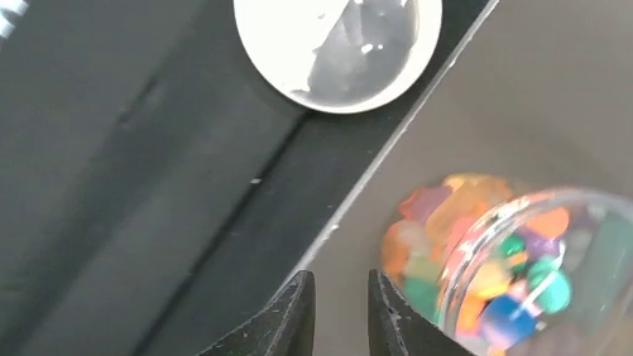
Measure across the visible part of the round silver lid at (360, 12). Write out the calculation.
True size: about 9.0 cm
Edge pixels: (234, 12), (441, 12)
Size in the image = 441 - 234 = 207 px
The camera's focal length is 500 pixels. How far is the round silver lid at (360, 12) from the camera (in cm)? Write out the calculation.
Distance from the camera = focal length * true size / size in the image = 500 * 9.0 / 207 = 21.7 cm
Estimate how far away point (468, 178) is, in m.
0.234
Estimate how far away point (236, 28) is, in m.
0.208
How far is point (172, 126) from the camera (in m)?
0.209
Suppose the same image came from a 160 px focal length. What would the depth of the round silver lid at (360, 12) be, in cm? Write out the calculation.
Distance from the camera = focal length * true size / size in the image = 160 * 9.0 / 207 = 7.0 cm
